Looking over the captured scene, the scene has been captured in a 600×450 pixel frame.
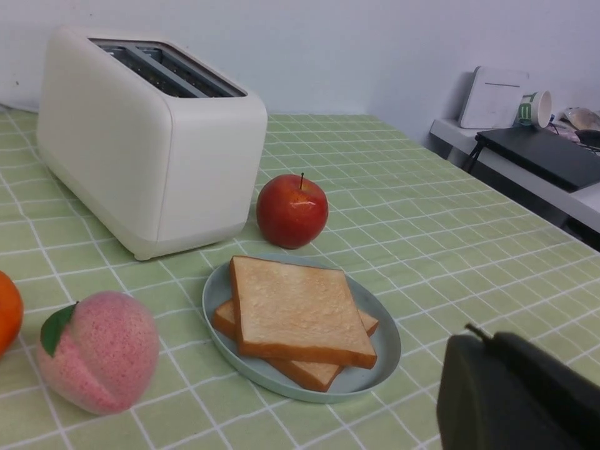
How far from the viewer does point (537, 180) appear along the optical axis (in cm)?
126.2

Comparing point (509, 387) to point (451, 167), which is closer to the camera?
point (509, 387)

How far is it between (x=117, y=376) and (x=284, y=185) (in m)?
0.314

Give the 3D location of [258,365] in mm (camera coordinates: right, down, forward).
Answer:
(-33, 112, 444)

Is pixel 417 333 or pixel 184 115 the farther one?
pixel 417 333

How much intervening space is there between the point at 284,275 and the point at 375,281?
160mm

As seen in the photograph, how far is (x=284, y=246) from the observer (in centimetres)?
61.9

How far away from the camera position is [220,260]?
0.569 m

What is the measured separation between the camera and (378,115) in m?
1.273

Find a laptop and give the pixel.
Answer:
(548, 155)

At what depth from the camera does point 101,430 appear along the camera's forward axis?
0.357m

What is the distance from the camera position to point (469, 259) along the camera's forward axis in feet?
2.526

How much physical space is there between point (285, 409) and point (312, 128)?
71.2cm

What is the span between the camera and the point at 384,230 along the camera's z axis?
770 millimetres

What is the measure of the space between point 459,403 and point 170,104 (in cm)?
39.2

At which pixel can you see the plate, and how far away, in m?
(385, 338), 0.531 m

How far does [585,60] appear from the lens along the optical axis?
5.875 ft

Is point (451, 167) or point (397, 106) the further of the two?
point (397, 106)

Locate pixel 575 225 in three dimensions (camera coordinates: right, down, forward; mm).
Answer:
(580, 1, 1238)
